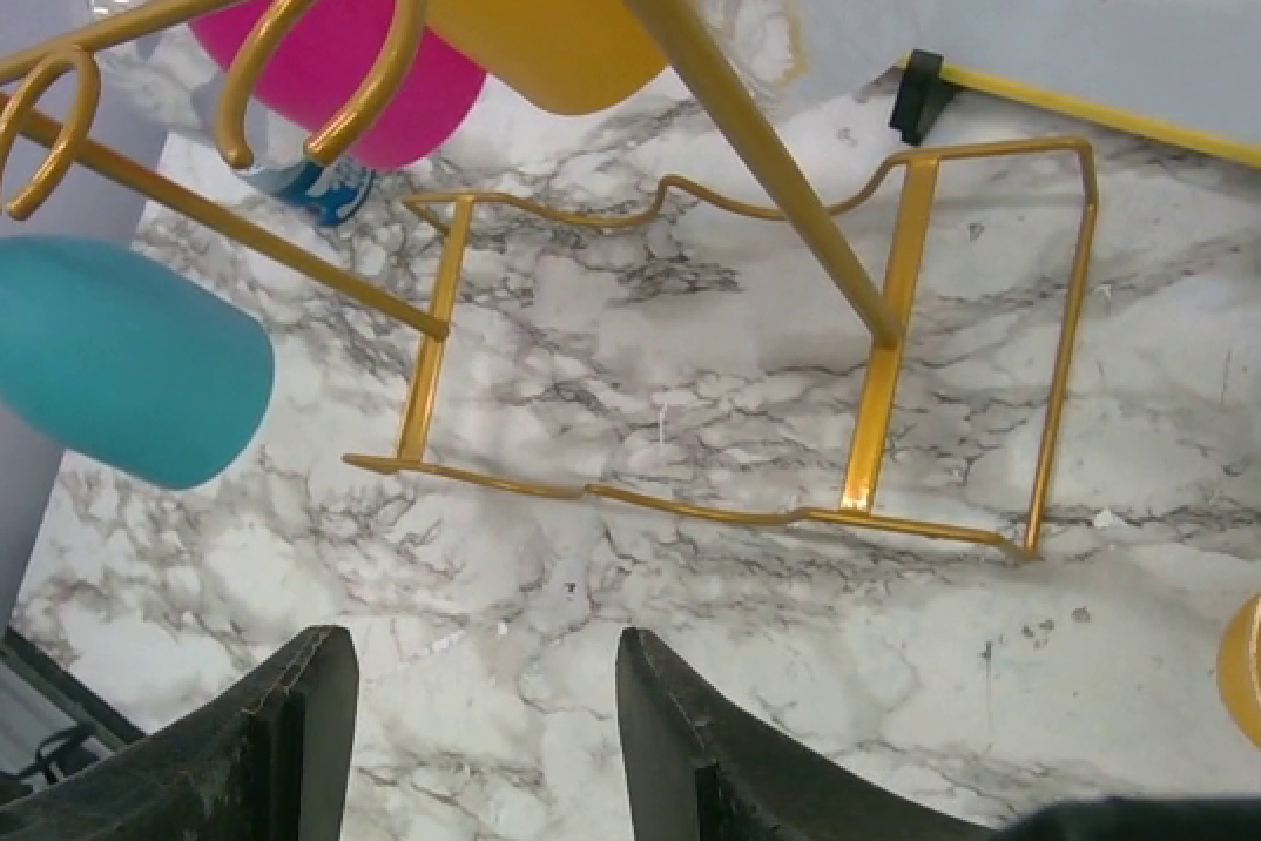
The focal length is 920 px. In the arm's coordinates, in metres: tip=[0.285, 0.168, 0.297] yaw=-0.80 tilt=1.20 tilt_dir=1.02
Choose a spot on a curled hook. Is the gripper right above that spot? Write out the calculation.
Curled hook: pixel (69, 59)
Where the gripper would land: (889, 717)
Offset right in the image ≈ -0.051 m
Offset up in the image ≈ 0.103 m
Image right, in the arm's axes = (cos(yaw), sin(yaw)) = (cos(-0.80), sin(-0.80)) = (0.697, -0.717)
Image up, in the arm's axes = (-sin(yaw), cos(yaw)) = (0.717, 0.697)
Move = offset right × image right + offset up × image up = -0.051 × (0.697, -0.717) + 0.103 × (0.717, 0.697) = (0.038, 0.108) m
Goal = tip + move = (0.285, 0.168) + (0.038, 0.108) = (0.323, 0.276) m
Length of the move = √(0.038² + 0.108²) = 0.114 m
Lined up (within 0.02 m)? 0.114 ≥ 0.02, so no
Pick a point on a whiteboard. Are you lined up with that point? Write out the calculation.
Whiteboard: pixel (1144, 48)
Where the gripper would land: (889, 717)
Offset right in the image ≈ 0.126 m
Offset up in the image ≈ 0.226 m
Image right, in the arm's axes = (cos(yaw), sin(yaw)) = (cos(-0.80), sin(-0.80)) = (0.697, -0.717)
Image up, in the arm's axes = (-sin(yaw), cos(yaw)) = (0.717, 0.697)
Move = offset right × image right + offset up × image up = 0.126 × (0.697, -0.717) + 0.226 × (0.717, 0.697) = (0.250, 0.067) m
Goal = tip + move = (0.285, 0.168) + (0.250, 0.067) = (0.535, 0.235) m
Length of the move = √(0.250² + 0.067²) = 0.259 m
Lined up (within 0.02 m)? 0.259 ≥ 0.02, so no
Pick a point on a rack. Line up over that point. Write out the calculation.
Rack: pixel (783, 189)
Where the gripper would land: (889, 717)
Offset right in the image ≈ 0.029 m (measured in the arm's xy plane; from this camera angle, the point appears left of the landing spot)
Offset up in the image ≈ 0.131 m
Image right, in the arm's axes = (cos(yaw), sin(yaw)) = (cos(-0.80), sin(-0.80)) = (0.697, -0.717)
Image up, in the arm's axes = (-sin(yaw), cos(yaw)) = (0.717, 0.697)
Move = offset right × image right + offset up × image up = 0.029 × (0.697, -0.717) + 0.131 × (0.717, 0.697) = (0.114, 0.071) m
Goal = tip + move = (0.285, 0.168) + (0.114, 0.071) = (0.399, 0.239) m
Length of the move = √(0.114² + 0.071²) = 0.134 m
Lined up to begin with (within 0.02 m)? 0.134 ≥ 0.02, so no
